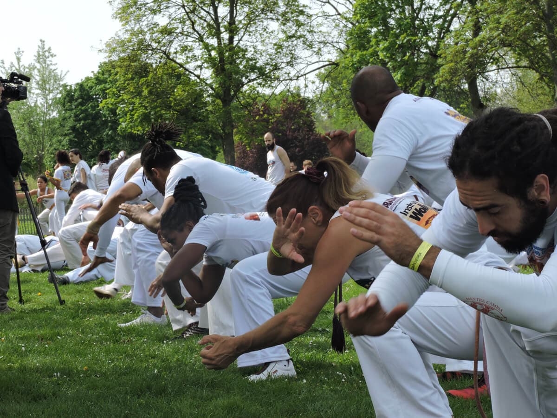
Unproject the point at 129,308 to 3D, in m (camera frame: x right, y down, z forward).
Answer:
(-1.89, 1.26, 8.04)

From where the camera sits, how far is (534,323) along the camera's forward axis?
6.59ft

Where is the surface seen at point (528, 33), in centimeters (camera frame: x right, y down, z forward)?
(617, -432, 1562)

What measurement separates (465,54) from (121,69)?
14.2 metres

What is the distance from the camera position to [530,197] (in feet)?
7.17

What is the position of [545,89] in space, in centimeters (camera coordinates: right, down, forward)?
(844, -377, 2006)

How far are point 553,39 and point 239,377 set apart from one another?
1355 centimetres

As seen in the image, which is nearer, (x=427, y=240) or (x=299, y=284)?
(x=427, y=240)

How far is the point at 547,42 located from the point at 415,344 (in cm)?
1523

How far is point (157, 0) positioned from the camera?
24812 mm

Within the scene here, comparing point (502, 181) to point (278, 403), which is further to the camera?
point (278, 403)

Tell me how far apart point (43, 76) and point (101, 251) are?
1578 inches

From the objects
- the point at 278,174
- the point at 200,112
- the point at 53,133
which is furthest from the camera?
the point at 53,133

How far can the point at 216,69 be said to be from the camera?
24.1 metres

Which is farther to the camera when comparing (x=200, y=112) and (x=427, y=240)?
(x=200, y=112)

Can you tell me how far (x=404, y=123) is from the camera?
448 cm

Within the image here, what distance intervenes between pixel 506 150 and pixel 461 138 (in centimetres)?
20

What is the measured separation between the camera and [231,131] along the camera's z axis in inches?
991

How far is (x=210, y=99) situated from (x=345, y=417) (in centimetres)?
2256

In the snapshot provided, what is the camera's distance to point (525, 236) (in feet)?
7.47

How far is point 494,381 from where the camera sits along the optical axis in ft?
9.16

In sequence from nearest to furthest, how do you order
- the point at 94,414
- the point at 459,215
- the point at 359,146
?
the point at 459,215
the point at 94,414
the point at 359,146

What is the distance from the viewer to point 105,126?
4906 cm
